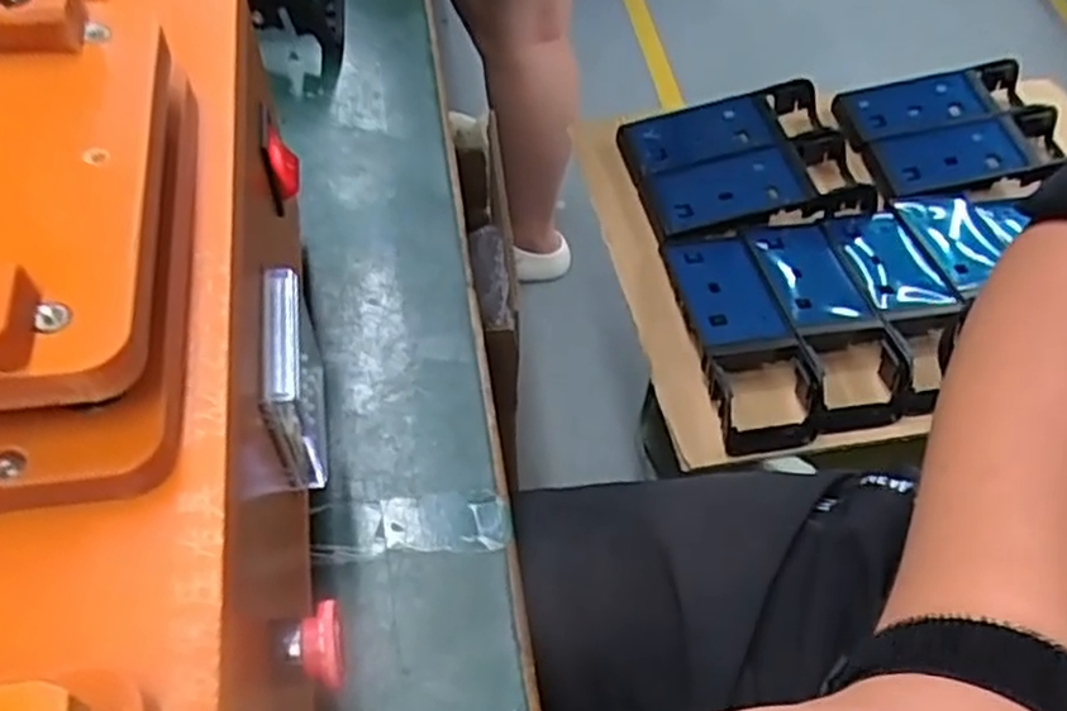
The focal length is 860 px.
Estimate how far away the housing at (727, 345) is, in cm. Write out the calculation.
Endpoints: (716, 235), (787, 450)
True span ≈ 18.4 cm
Span in pixels = sqrt((787 - 716)^2 + (450 - 235)^2) = 226 px
Distance from the camera = focal length * true span / span in pixels = 860 * 18.4 / 226 = 70.0 cm
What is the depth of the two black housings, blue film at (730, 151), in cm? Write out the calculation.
Endpoints: (622, 156), (812, 108)
True span ≈ 18.9 cm
Span in pixels = sqrt((812 - 622)^2 + (156 - 108)^2) = 196 px
Distance from the camera = focal length * true span / span in pixels = 860 * 18.9 / 196 = 82.9 cm
